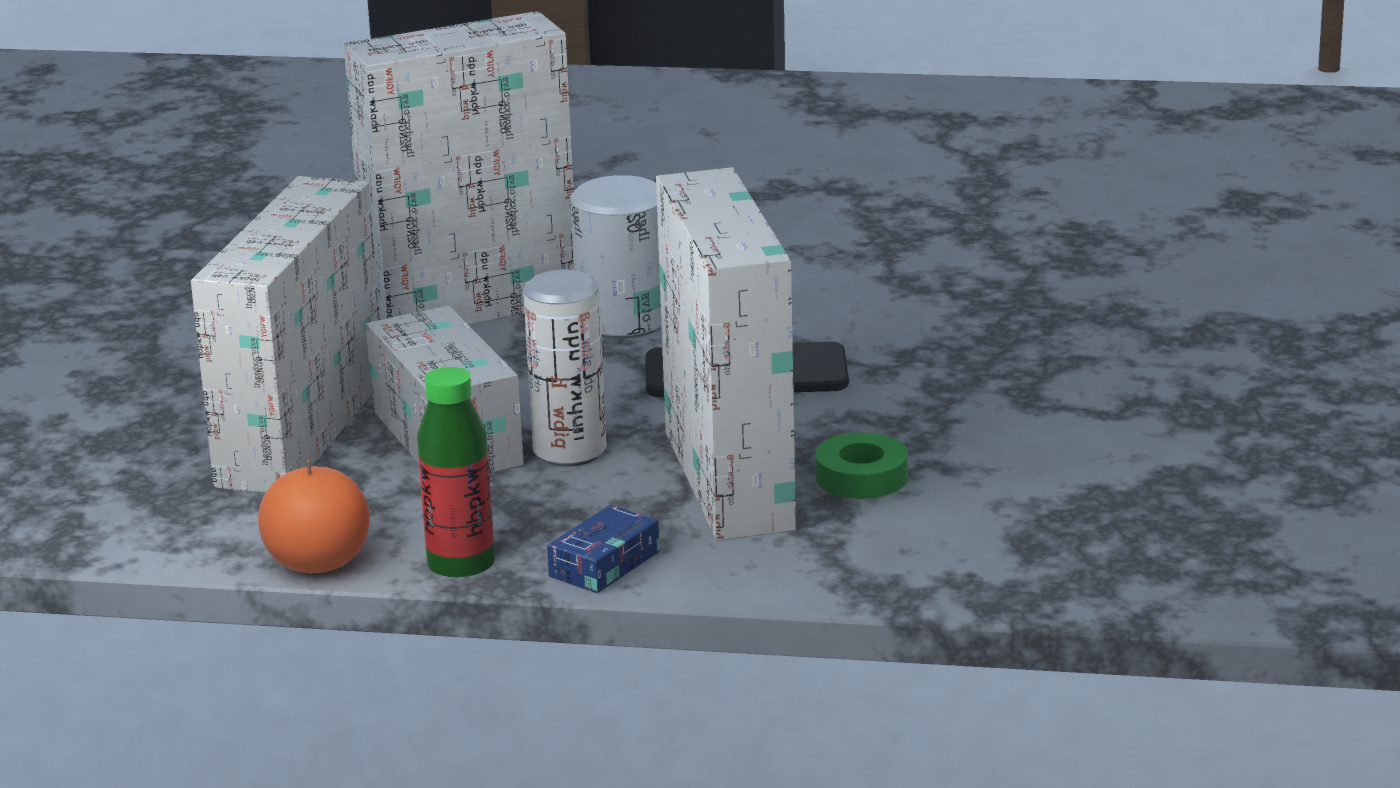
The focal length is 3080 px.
3D dist the spot at (855, 56) to the can seen at (619, 251): 3.20 m.
the spot at (367, 362) z distance from camera: 2.30 m.
closer one (the box seen at (464, 162), the bottle seen at (454, 477)): The bottle.
